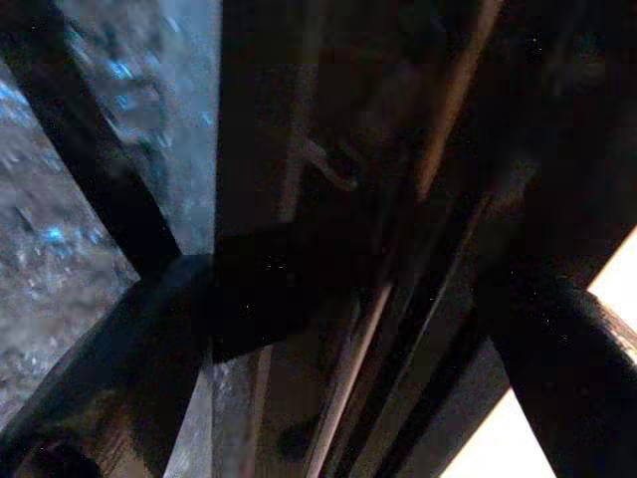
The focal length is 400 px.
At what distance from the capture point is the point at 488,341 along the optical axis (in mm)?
101

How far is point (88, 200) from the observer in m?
0.08

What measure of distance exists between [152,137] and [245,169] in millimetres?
22

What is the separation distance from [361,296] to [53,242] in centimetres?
6.9

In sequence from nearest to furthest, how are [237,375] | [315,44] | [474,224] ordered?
1. [315,44]
2. [474,224]
3. [237,375]

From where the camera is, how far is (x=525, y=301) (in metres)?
0.08

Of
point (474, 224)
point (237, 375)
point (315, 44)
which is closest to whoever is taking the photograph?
point (315, 44)

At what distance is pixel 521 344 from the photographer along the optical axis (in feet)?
0.25

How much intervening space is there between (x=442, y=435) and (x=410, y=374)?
26 mm

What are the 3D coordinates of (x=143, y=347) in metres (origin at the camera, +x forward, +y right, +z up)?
(0.062, -0.027, -0.017)

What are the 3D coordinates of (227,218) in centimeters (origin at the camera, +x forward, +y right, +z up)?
(8.3, -1.9, 0.4)

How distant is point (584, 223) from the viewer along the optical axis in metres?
0.09

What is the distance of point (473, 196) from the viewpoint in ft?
0.27

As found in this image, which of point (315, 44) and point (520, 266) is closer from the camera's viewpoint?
point (315, 44)

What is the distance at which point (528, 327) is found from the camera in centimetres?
7.5

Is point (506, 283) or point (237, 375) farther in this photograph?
point (237, 375)

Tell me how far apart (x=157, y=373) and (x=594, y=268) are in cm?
9.5

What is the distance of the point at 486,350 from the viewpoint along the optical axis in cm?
10.3

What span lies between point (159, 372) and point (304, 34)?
0.196 feet

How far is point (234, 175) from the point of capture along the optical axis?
3.08 inches

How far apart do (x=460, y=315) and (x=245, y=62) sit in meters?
0.07

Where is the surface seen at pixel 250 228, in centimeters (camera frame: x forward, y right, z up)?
(8.4, -1.5, 0.2)
